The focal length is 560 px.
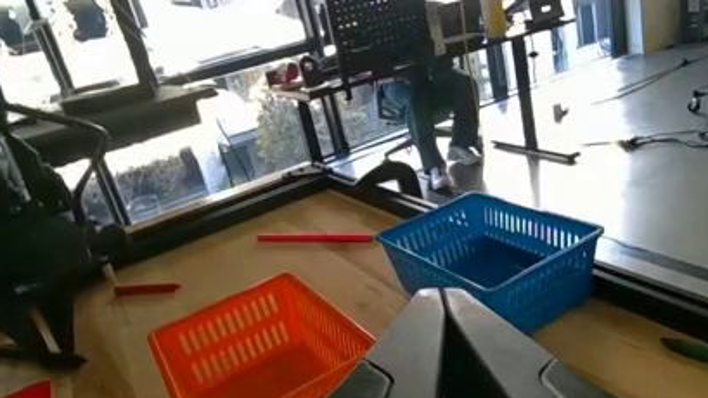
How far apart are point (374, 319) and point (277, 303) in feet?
0.27

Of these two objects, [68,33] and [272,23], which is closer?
[68,33]

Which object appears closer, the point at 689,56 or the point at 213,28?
the point at 213,28

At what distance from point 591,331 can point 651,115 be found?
3651mm

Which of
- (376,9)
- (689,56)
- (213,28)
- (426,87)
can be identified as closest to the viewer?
(376,9)

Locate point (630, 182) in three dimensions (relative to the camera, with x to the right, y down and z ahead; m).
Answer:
(1.340, -0.080, 2.614)

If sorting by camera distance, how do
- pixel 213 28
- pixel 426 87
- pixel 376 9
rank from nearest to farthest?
pixel 376 9, pixel 426 87, pixel 213 28

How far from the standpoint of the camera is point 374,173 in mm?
734

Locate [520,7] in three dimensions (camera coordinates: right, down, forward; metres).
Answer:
(0.883, -1.011, 2.932)

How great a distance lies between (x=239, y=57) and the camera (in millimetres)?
3595

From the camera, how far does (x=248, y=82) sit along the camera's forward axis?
353.4cm

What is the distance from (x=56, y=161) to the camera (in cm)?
106.3

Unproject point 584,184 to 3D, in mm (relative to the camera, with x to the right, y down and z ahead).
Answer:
(1168, -74, 2758)

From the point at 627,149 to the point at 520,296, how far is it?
3.05 metres

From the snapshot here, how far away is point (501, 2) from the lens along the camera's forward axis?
2.80 meters

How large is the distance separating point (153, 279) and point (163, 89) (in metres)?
0.72

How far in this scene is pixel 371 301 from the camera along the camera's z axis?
49.1 centimetres

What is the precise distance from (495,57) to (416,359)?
403.5 cm

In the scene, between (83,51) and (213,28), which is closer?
(83,51)

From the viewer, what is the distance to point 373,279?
53.0 cm

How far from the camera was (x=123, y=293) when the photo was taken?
0.64m

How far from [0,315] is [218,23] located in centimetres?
331.2

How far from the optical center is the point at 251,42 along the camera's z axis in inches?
142.46
